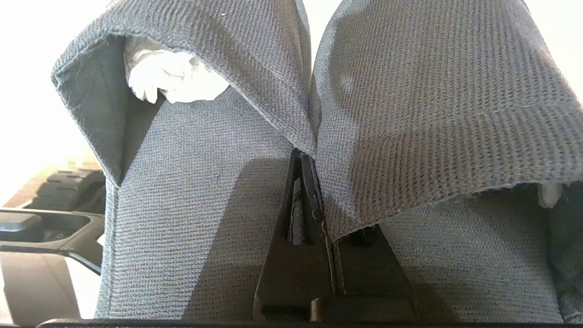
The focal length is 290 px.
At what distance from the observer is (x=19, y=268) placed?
27.5 cm

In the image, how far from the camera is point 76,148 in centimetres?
50.0

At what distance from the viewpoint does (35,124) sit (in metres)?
0.49

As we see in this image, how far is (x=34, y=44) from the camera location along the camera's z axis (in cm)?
44.7

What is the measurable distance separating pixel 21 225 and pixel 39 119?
26.9cm

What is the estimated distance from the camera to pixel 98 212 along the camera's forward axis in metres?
0.41

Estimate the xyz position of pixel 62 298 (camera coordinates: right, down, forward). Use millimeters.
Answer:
(-221, 127, 287)

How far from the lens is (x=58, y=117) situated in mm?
482

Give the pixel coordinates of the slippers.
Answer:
[218, 150]

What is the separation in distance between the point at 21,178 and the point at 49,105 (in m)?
0.15

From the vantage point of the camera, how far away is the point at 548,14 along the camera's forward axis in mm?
421

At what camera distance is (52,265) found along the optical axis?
274mm

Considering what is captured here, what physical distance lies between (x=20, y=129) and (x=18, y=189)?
11.1 cm

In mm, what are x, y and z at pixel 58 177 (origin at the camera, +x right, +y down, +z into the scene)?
(-326, 15, 417)

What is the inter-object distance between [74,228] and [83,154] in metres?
0.24

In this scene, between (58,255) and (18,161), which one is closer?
(58,255)

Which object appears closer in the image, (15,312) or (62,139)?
(15,312)
